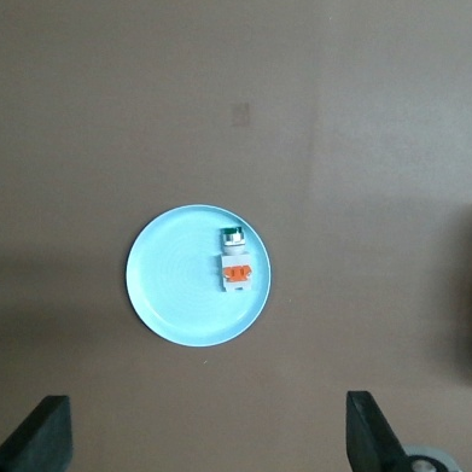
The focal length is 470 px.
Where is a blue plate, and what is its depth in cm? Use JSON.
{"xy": [179, 297], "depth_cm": 61.2}
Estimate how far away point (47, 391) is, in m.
0.620
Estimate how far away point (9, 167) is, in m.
0.592
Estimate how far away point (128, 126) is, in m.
0.594
